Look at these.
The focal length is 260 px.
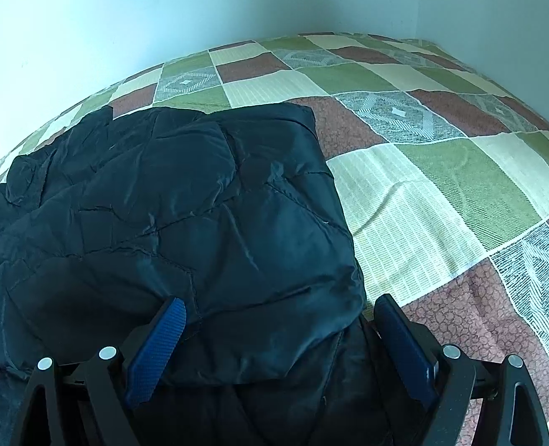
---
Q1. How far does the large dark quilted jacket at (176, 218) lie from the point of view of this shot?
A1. 11.9 centimeters

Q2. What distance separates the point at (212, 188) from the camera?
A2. 12.2 centimeters

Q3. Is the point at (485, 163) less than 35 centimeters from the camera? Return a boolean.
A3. True

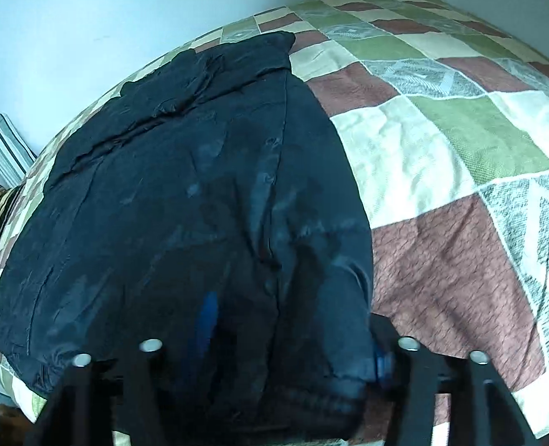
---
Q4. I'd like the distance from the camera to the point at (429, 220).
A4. 11.8 centimeters

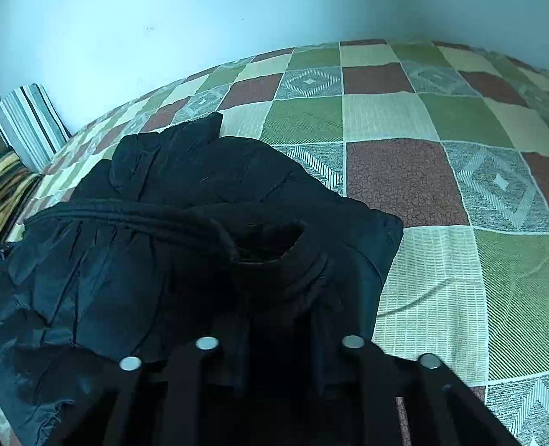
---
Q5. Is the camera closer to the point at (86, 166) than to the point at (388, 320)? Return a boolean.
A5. False

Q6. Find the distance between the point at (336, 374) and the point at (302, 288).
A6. 4.1 centimeters

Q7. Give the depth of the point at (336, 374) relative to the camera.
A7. 6.3 centimeters

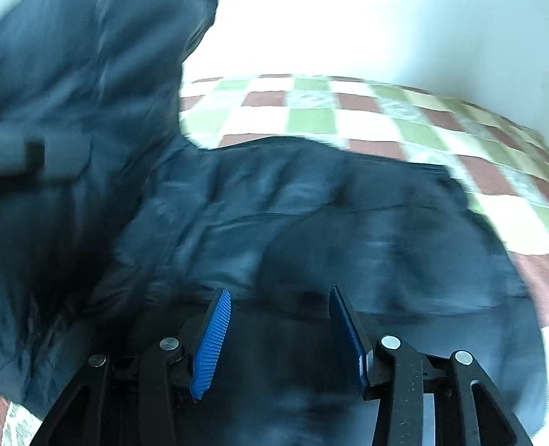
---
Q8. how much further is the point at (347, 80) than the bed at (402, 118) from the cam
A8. 16.6 centimeters

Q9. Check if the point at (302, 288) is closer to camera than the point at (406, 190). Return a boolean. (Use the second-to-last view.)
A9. True

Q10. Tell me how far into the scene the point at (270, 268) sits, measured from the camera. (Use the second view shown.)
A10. 11.5 centimeters

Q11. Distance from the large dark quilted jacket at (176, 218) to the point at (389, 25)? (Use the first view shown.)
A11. 76.5 centimeters

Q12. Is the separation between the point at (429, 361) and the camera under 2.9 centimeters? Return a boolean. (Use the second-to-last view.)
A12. False

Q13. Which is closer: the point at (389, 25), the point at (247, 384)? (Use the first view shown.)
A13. The point at (247, 384)

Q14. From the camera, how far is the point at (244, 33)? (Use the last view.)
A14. 60.2 centimeters

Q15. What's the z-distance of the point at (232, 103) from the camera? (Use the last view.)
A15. 49.2 centimeters

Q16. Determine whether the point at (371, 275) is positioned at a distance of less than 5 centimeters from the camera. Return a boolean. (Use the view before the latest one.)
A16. False

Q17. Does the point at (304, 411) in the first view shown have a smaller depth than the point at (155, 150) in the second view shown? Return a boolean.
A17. True

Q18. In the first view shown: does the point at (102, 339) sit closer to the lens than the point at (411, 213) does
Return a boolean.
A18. True

